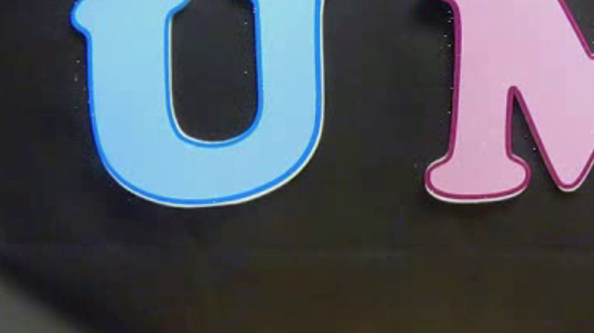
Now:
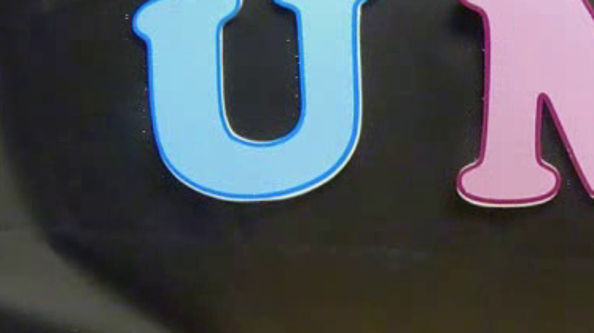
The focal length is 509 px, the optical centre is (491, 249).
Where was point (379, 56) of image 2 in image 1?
[342, 48]
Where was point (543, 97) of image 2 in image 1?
[513, 90]
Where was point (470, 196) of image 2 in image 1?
[439, 193]
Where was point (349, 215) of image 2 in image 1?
[311, 217]
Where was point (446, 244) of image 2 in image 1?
[413, 243]
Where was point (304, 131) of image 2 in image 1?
[262, 129]
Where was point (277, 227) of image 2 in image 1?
[234, 232]
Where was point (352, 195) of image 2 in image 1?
[314, 195]
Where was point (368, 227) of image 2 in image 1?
[331, 228]
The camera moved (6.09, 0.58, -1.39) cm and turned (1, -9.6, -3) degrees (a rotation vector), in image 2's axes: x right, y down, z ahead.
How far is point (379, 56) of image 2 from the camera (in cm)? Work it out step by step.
Same point in image 1: (342, 48)
Lens distortion: too large to triangulate
Depth ≈ 49.7 cm
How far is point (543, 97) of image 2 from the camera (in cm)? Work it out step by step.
Same point in image 1: (513, 90)
Lens distortion: too large to triangulate
Depth ≈ 50.4 cm
